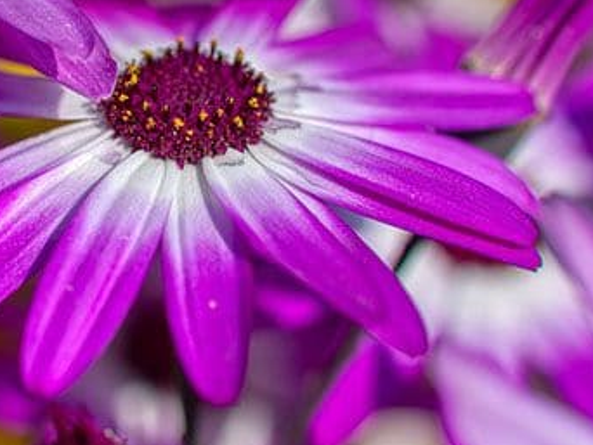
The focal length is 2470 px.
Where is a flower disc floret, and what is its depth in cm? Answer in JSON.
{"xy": [189, 103], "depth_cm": 19.1}
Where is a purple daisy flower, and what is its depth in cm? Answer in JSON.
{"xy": [205, 180], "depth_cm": 18.9}
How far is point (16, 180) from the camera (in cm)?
18.4
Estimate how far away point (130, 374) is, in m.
0.22
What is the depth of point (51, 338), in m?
0.17
